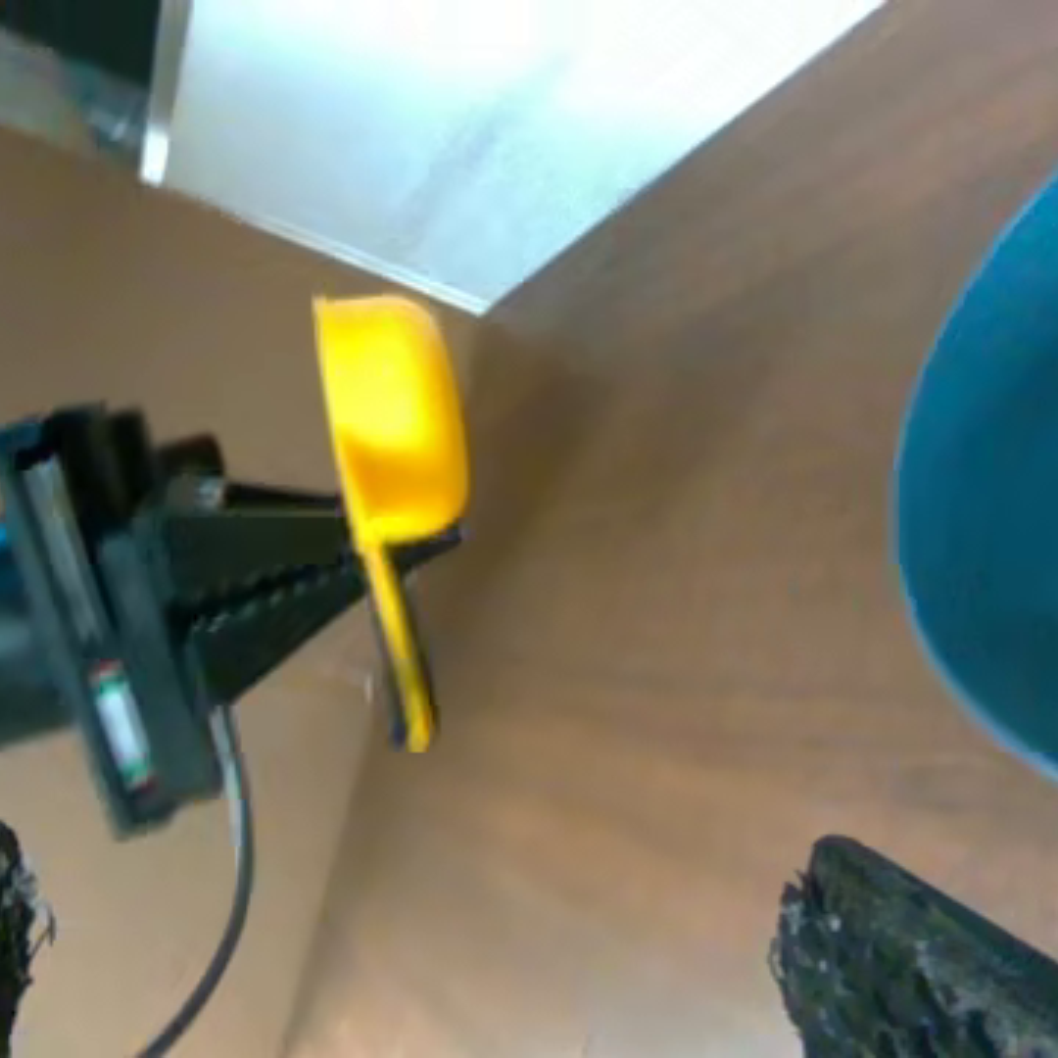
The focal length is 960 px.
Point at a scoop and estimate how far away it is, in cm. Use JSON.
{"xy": [392, 442], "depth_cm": 21.8}
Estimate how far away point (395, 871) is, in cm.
77.6
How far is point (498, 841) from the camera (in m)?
0.63
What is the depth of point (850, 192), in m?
0.50
